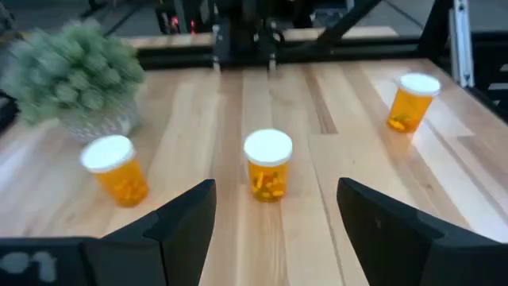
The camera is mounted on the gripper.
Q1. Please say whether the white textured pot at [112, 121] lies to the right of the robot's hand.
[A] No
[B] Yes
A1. A

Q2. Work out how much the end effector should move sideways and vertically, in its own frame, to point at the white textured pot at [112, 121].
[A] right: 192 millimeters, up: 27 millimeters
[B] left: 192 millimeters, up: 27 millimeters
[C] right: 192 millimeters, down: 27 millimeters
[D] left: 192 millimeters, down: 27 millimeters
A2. D

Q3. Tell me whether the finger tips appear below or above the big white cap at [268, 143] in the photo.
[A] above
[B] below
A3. B

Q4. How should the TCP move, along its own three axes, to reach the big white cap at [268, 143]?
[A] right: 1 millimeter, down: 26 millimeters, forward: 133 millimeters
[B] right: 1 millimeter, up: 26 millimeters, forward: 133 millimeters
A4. A

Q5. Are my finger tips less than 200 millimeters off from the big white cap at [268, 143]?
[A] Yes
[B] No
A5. A

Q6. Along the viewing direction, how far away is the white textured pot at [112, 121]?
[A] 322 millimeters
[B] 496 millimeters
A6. A

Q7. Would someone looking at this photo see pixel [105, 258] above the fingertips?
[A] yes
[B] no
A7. B

